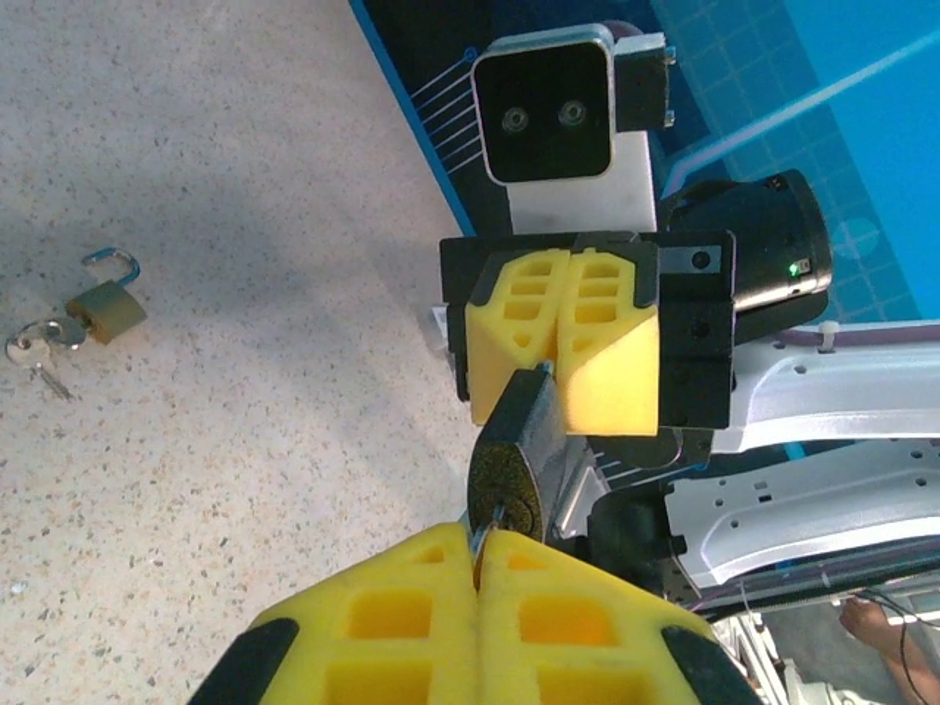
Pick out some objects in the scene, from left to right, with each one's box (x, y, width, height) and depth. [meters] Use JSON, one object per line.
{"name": "silver key", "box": [6, 335, 67, 66], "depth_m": 0.239}
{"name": "silver key", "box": [37, 316, 50, 35], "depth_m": 0.251}
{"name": "brass padlock", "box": [66, 247, 81, 97], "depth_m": 0.264}

